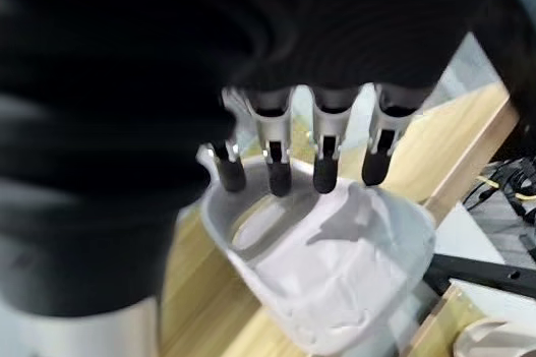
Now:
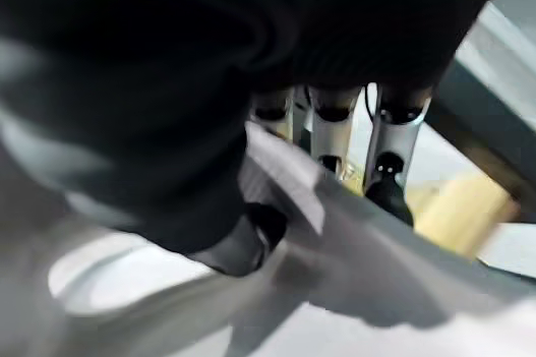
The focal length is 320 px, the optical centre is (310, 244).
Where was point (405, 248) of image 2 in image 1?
moved
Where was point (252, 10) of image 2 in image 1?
on the gripper
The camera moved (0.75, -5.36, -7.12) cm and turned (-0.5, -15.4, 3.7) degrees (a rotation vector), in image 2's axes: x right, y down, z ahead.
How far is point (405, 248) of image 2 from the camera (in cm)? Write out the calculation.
Match in image 1: it moved, so can't triangulate
Depth ≈ 10.0 cm
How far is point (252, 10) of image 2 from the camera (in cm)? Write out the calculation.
Match in image 1: it moves with the camera, so can't triangulate
Depth ≈ 4.5 cm
